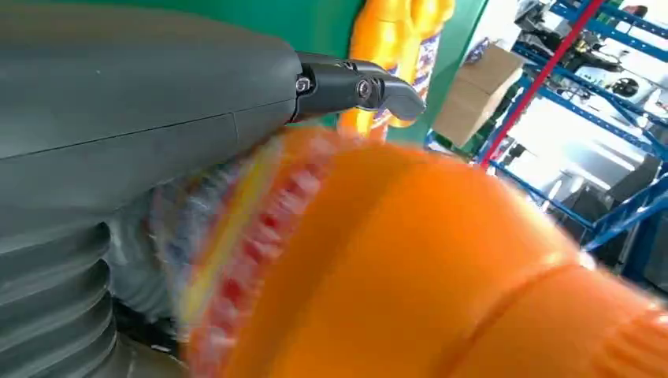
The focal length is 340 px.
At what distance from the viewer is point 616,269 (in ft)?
11.183

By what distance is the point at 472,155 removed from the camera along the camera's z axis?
2998mm
